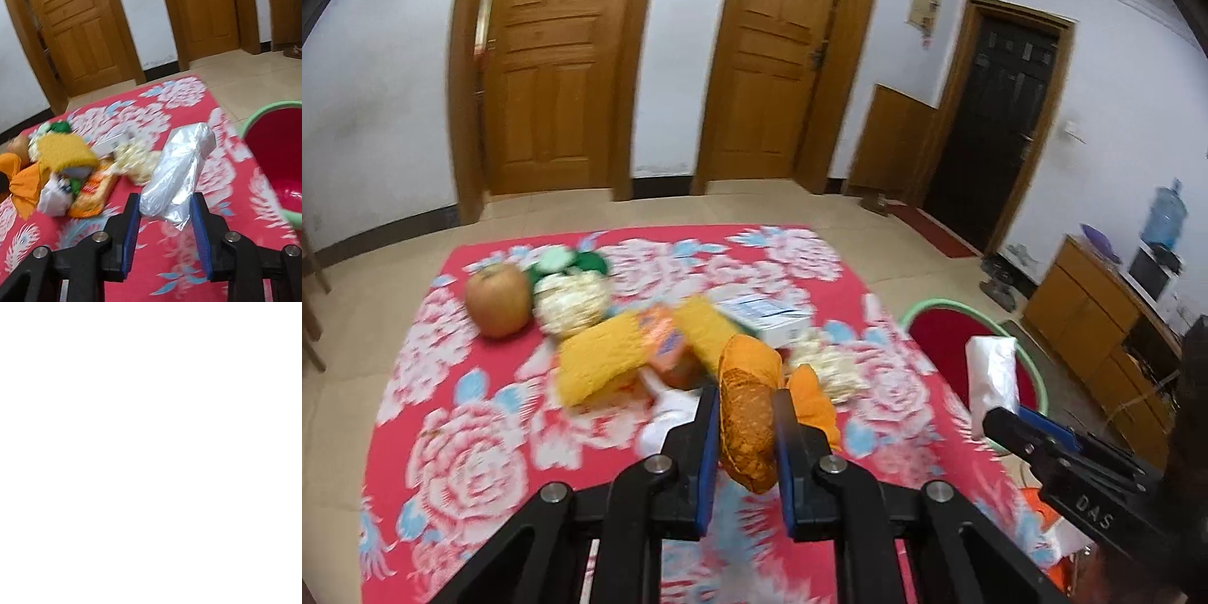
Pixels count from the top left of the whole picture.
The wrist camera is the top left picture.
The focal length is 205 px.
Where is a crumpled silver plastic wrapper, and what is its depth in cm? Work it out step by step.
Position in the image: (181, 172)
Edges: (157, 162), (198, 178)
Span in the image = √((198 - 157)² + (178 - 162)²) = 44 px
True span ≈ 2.8 cm
Distance from the camera = focal length × true span / span in the image = 205 × 2.8 / 44 = 13.0 cm
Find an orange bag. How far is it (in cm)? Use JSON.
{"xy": [24, 185], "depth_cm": 15.2}
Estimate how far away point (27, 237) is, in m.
0.23
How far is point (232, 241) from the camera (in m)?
0.07
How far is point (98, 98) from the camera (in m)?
1.91
